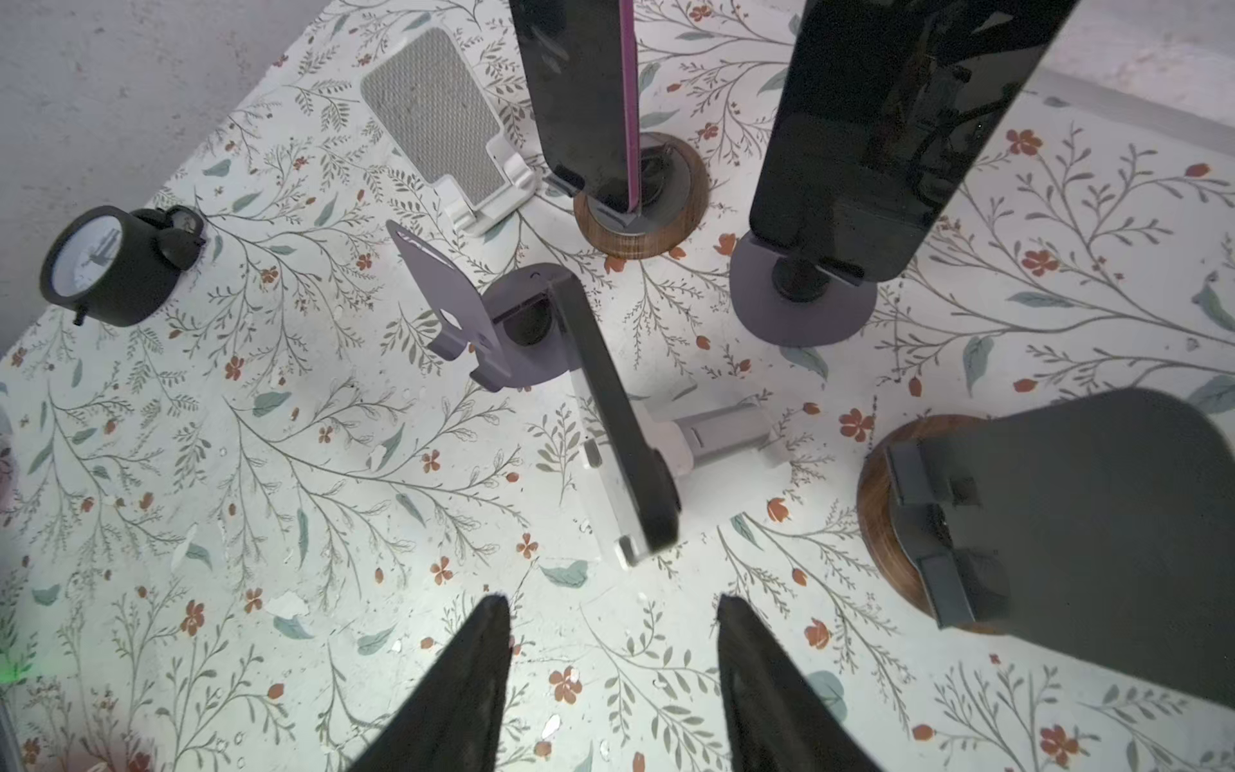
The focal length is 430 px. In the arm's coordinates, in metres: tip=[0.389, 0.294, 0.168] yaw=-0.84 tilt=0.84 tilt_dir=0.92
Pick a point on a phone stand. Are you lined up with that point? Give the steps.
Phone stand: pixel (671, 226)
Spot straight below the gripper: (669, 576)
Error right in the picture ~ 0.013 m
Error up in the picture ~ 0.196 m
Picture right, in the arm's axes = (cos(yaw), sin(yaw)) = (cos(-0.84), sin(-0.84)) = (0.667, -0.745)
Picture up, in the arm's axes = (-sin(yaw), cos(yaw)) = (0.745, 0.667)
Move = error right * picture right + error up * picture up = 0.013 * (0.667, -0.745) + 0.196 * (0.745, 0.667) = (0.155, 0.121) m
Goal = tip + move = (0.389, 0.294) + (0.155, 0.121) = (0.544, 0.415) m
Distance to move = sqrt(0.155**2 + 0.121**2) = 0.197 m
Lined up (within 0.02 m)? 0.197 >= 0.02, so no
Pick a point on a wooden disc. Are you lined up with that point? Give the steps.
Wooden disc: pixel (885, 551)
Spot straight below the gripper: (669, 576)
Error right in the picture ~ 0.106 m
Error up in the picture ~ 0.011 m
Picture right, in the arm's axes = (cos(yaw), sin(yaw)) = (cos(-0.84), sin(-0.84)) = (0.667, -0.745)
Picture up, in the arm's axes = (-sin(yaw), cos(yaw)) = (0.745, 0.667)
Move = error right * picture right + error up * picture up = 0.106 * (0.667, -0.745) + 0.011 * (0.745, 0.667) = (0.079, -0.072) m
Goal = tip + move = (0.389, 0.294) + (0.079, -0.072) = (0.468, 0.222) m
Distance to move = sqrt(0.079**2 + (-0.072)**2) = 0.107 m
Lined up (within 0.02 m)? 0.107 >= 0.02, so no
